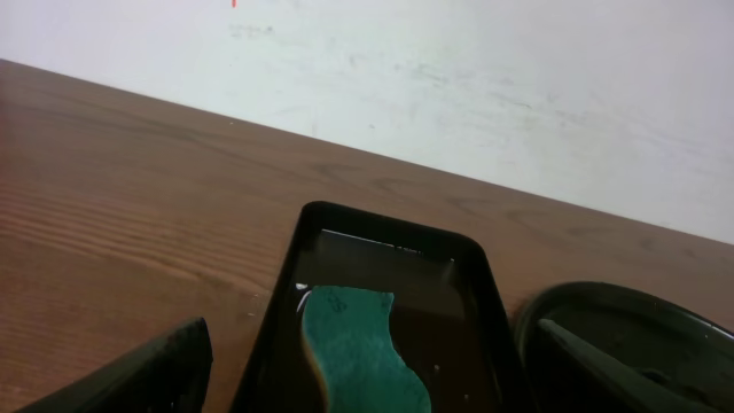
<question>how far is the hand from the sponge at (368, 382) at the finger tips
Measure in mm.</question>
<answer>163 mm</answer>
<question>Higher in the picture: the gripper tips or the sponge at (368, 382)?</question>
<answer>The gripper tips</answer>
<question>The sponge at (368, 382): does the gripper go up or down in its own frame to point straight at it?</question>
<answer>Down</answer>
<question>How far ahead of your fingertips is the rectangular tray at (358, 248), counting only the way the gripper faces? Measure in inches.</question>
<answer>10.0 in</answer>
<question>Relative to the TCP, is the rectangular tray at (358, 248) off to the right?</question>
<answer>Nope</answer>
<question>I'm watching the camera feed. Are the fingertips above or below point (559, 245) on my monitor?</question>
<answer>Below</answer>
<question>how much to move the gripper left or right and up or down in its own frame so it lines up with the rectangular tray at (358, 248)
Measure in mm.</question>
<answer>11 mm left / 133 mm down</answer>
